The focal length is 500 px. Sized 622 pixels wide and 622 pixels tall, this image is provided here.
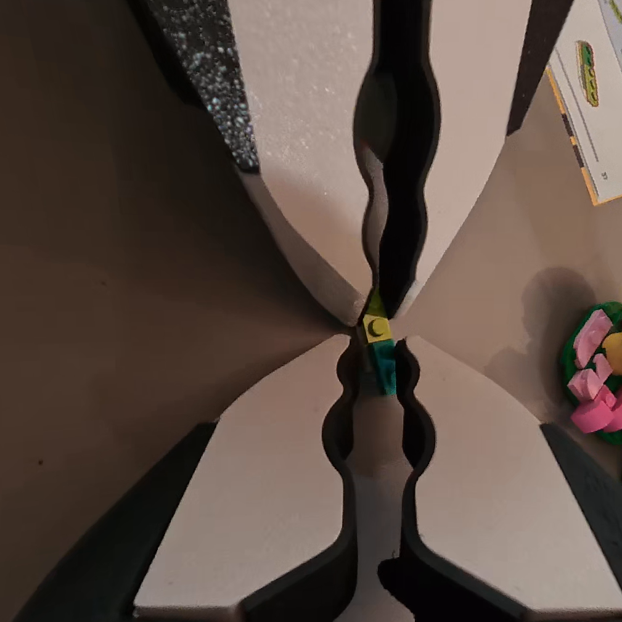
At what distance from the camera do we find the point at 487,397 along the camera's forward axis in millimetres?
96

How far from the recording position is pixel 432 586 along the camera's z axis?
0.212 ft

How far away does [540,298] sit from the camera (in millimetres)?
174

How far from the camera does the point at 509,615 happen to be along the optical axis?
2.20 inches

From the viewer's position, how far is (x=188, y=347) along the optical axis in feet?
0.446

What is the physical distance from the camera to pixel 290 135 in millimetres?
104

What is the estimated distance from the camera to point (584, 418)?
0.155 metres

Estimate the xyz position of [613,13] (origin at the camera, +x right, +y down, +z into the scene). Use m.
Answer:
(0.132, -0.126, 0.215)

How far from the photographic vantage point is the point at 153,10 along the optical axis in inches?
3.48

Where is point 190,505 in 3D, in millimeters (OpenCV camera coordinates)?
(-18, 31, 78)

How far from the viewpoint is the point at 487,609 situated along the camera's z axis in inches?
2.29
